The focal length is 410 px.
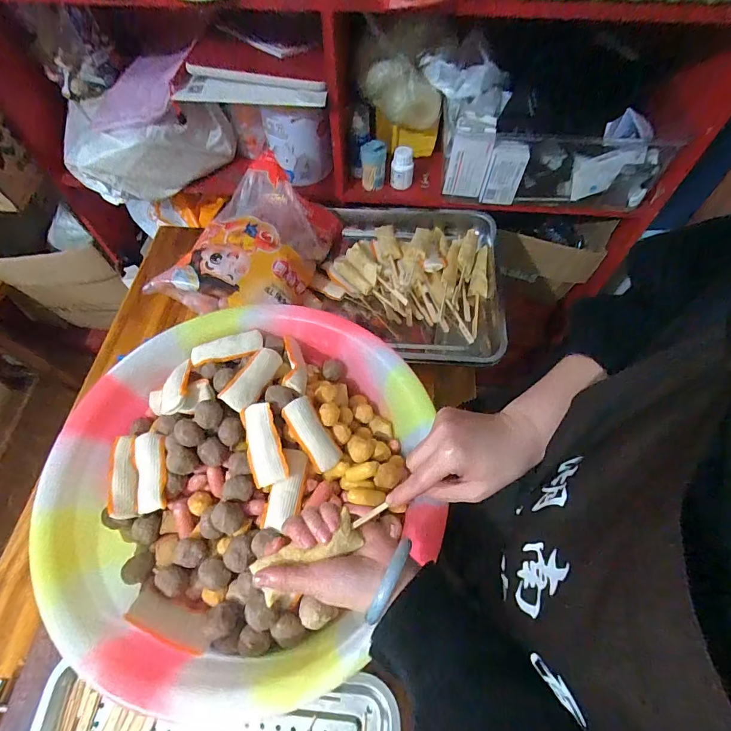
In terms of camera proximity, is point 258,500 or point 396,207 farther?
point 396,207

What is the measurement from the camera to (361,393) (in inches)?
24.31

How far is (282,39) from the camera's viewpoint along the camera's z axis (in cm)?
63.0

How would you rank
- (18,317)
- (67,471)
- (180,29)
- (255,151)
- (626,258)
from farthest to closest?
1. (18,317)
2. (626,258)
3. (255,151)
4. (180,29)
5. (67,471)

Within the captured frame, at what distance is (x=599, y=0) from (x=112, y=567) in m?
0.924

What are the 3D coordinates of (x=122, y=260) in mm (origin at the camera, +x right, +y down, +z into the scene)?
(-604, -261, 1020)

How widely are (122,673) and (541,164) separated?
0.936 m

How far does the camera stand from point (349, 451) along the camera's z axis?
1.790 feet

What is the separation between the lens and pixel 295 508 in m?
0.499

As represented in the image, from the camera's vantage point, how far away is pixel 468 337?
0.722 metres

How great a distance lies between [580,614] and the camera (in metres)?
0.228

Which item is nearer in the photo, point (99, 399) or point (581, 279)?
point (99, 399)

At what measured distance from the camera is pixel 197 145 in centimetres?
75.6

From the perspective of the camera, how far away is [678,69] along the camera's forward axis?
0.616 meters

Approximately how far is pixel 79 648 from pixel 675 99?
1.058m

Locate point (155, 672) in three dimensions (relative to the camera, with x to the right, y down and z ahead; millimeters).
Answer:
(-200, 293, 390)

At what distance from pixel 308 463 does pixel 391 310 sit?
32.9 cm

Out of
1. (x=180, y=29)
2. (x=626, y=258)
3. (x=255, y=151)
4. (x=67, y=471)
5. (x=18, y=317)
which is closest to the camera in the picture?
(x=67, y=471)

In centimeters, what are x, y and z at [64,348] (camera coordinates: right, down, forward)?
(-106.2, -6.0, 144.4)

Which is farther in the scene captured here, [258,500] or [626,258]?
[626,258]

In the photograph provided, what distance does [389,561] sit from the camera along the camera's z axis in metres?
0.324

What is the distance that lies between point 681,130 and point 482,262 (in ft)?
1.229

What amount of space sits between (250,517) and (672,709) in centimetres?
43.3
